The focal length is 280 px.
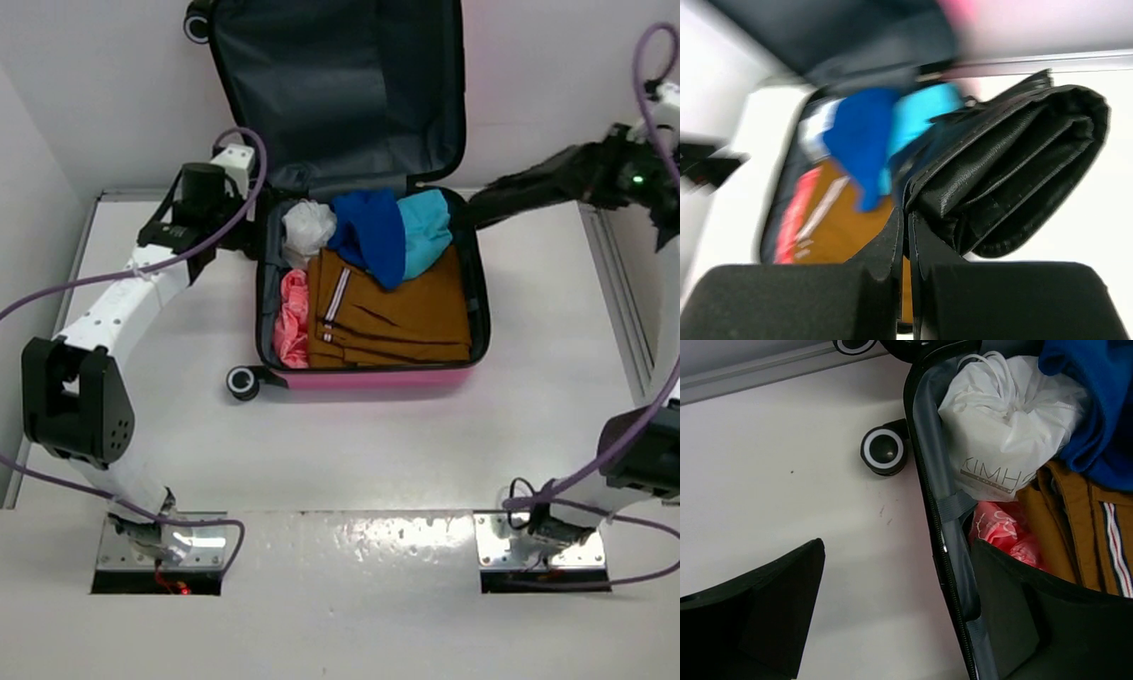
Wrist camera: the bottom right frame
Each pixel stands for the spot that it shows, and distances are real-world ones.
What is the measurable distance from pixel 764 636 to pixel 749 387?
41.9cm

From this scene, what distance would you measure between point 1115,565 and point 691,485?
49.9cm

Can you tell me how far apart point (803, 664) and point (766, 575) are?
0.31m

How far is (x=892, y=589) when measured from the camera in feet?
1.14

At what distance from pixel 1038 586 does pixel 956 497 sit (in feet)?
0.66

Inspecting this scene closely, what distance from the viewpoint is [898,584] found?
1.143 feet

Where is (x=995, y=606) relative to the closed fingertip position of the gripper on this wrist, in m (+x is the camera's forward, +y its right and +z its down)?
(-0.039, 0.041, 0.020)

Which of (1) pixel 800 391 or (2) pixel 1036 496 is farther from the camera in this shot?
(1) pixel 800 391

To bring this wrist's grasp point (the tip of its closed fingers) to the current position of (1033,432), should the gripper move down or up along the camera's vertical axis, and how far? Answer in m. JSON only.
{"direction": "up", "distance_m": 0.083}

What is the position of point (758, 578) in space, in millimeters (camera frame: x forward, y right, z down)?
(91, -50, 23)

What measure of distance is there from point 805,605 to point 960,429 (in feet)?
0.63

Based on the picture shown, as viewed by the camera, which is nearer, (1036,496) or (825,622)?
(1036,496)

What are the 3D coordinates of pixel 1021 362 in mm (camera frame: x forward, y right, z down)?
(261, 106, -140)

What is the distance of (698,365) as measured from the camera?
395 mm

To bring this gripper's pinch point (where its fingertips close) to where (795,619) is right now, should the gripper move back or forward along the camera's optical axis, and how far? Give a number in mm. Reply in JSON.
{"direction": "back", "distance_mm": 38}

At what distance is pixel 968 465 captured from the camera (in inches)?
10.25

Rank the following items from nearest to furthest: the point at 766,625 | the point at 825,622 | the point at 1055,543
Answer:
the point at 766,625
the point at 1055,543
the point at 825,622

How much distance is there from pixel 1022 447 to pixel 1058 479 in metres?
0.05

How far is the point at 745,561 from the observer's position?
36.1 cm

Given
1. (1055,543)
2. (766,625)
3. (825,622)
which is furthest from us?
(825,622)

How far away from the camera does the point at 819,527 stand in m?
0.36

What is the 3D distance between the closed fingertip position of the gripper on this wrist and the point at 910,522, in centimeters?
20.8

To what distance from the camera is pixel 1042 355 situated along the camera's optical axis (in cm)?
24.7

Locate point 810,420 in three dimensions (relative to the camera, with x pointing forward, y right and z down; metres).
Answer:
(0.379, -0.135, -0.123)

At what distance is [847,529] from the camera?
14.16 inches

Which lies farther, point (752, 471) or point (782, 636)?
point (752, 471)

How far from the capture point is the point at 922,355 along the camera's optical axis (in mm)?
260
